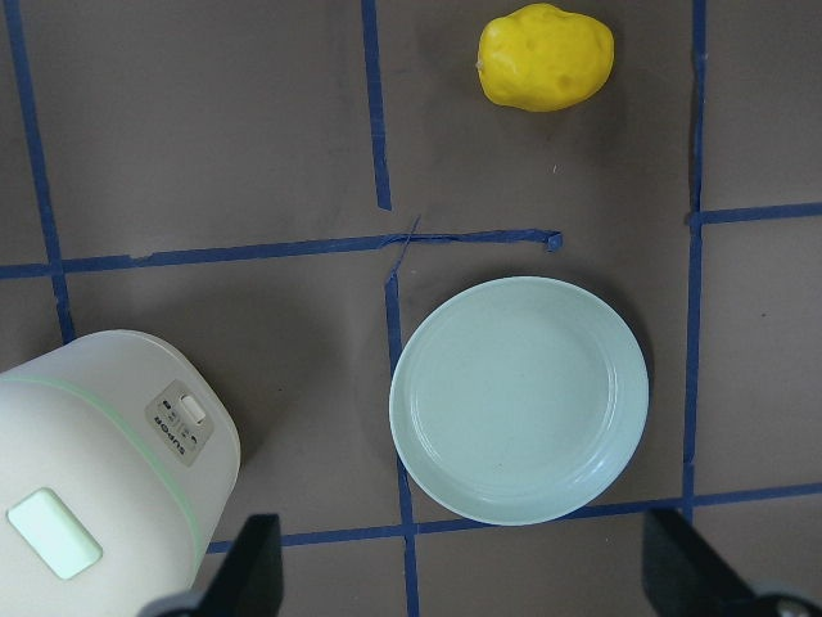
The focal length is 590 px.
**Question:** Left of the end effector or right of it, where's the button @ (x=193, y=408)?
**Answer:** Left

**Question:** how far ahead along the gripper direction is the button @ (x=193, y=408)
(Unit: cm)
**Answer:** Roughly 22.5 centimeters

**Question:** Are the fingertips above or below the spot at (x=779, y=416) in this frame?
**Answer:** Below

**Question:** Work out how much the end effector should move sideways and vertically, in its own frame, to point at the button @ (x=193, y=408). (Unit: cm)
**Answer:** Left: 15.6 centimeters; down: 2.7 centimeters

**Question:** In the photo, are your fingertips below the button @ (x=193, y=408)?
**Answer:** Yes

